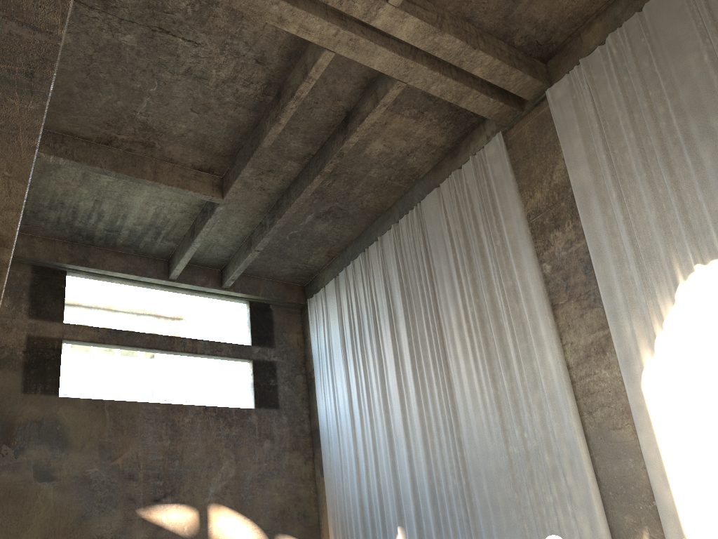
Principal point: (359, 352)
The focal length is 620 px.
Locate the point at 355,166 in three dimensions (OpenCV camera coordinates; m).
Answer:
(-0.08, -3.99, 13.22)

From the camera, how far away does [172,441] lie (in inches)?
575

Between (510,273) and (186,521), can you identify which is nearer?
(510,273)

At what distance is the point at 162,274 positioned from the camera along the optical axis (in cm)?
1569

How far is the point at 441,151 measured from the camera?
13.1m

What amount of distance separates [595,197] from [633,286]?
1.62m

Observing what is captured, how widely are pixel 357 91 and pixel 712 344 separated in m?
7.30

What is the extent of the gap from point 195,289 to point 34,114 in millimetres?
12777

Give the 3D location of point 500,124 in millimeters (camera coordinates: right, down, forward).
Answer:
(2733, -4412, 11919)

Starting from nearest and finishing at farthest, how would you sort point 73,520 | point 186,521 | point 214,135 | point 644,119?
point 644,119 → point 214,135 → point 73,520 → point 186,521

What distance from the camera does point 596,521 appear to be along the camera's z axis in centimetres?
908

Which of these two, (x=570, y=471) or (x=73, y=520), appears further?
(x=73, y=520)

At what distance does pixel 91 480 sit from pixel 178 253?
224 inches

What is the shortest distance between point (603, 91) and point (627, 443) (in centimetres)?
554

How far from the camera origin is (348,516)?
47.6 feet

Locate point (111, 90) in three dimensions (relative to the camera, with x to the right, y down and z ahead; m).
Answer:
(-4.24, -4.49, 10.58)

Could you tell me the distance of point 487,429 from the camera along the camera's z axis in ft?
36.4

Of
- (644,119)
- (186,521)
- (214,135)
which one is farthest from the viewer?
(186,521)

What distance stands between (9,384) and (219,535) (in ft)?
18.6

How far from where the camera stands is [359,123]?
11315 mm

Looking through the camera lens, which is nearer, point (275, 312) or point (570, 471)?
point (570, 471)

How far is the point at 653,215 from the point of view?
28.9ft

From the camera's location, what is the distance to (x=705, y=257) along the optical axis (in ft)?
26.8
